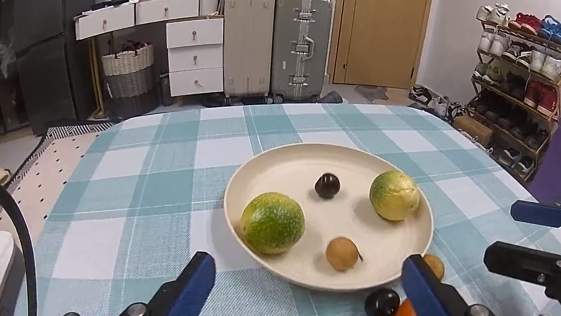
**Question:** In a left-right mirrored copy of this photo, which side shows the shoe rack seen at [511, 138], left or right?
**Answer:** left

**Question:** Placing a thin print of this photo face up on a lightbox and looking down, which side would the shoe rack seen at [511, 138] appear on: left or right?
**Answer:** right

